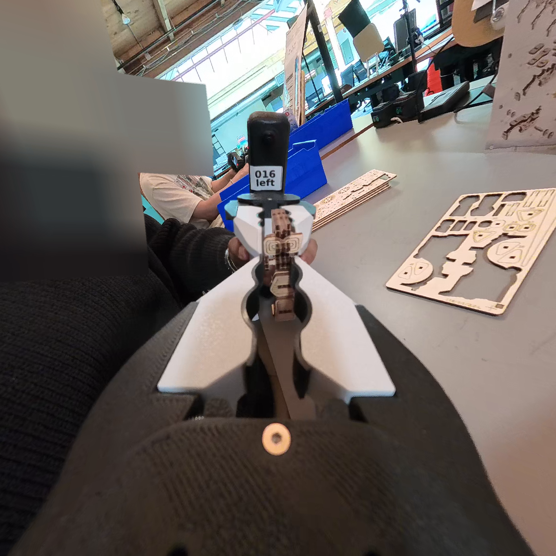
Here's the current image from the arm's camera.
### Tell me if pixel 142,397 is beyond 0.04 metres from the camera.
Yes.

### For this photo, is pixel 488,258 or pixel 120,17 closer to the camera? Tell me briefly.
Pixel 488,258 is nearer the lens.

### What's the camera's distance to pixel 170,189? Tell me briefly.
1.041 metres or so.

### Of pixel 236,302 and pixel 284,367, which lies nearer to the camera? Tell me briefly.
Pixel 236,302 is nearer.

